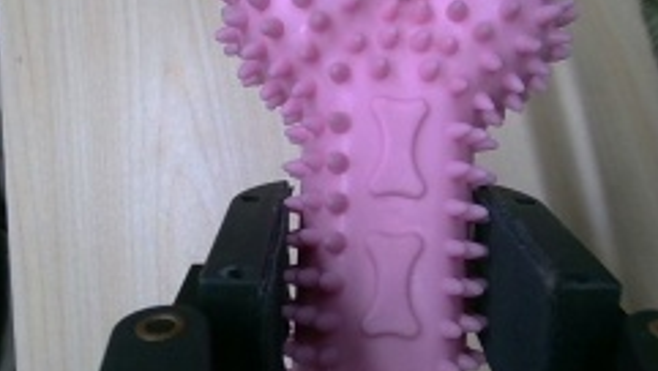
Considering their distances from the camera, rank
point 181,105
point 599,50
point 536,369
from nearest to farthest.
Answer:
point 536,369 → point 599,50 → point 181,105

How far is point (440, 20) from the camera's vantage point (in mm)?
76

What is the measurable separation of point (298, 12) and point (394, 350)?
4.4 cm

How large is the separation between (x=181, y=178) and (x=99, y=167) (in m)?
0.032

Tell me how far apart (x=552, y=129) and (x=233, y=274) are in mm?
154

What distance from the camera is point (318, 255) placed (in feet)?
0.247

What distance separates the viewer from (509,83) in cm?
7.6

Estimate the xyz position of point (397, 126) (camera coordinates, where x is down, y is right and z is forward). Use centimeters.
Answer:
(-0.7, 0.8, 7.4)

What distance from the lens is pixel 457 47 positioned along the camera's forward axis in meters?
0.074

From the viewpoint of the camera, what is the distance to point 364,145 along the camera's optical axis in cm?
7.4

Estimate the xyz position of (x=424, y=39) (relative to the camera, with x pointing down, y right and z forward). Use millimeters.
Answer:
(-18, 12, 74)

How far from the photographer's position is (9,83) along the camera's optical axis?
23.0cm

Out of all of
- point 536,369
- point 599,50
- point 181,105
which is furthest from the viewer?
point 181,105

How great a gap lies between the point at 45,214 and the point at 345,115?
17.8cm

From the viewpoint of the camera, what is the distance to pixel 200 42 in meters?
0.221

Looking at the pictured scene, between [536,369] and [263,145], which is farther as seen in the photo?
[263,145]

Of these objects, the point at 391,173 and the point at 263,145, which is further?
the point at 263,145

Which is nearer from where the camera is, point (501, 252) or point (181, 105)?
point (501, 252)

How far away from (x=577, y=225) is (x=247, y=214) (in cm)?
13.7

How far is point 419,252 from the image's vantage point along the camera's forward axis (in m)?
0.072

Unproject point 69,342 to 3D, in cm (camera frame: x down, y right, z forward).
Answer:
(5.4, -9.0, 20.4)

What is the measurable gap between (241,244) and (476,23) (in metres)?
0.040

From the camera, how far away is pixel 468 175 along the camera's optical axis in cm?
7.4
